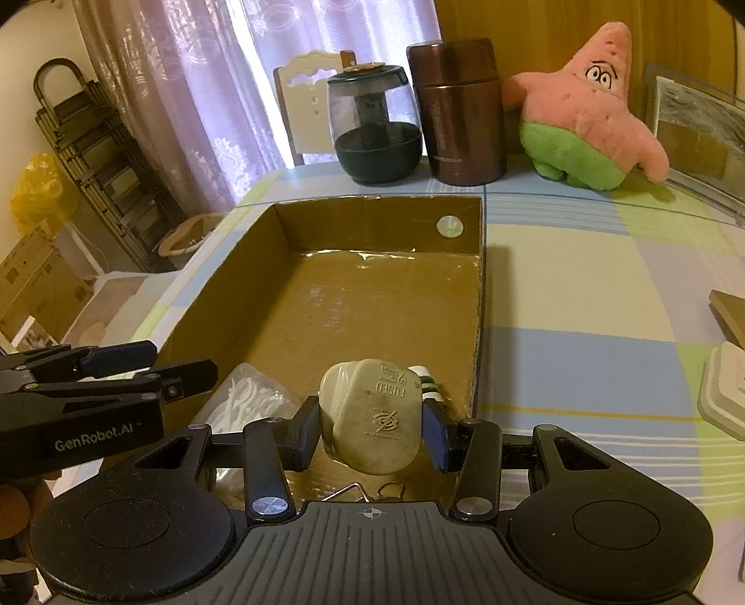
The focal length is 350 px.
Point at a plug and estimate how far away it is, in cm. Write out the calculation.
Location: (372, 414)
Edges: (369, 359), (369, 474)
Size in pixels = 474 - 359 = 115 px
Real size ≈ 4.4 cm
Distance = focal length * real size / size in pixels = 350 * 4.4 / 115 = 13.4 cm
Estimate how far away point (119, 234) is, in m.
1.50
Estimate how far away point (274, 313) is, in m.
0.32
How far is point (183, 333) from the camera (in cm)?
24.0
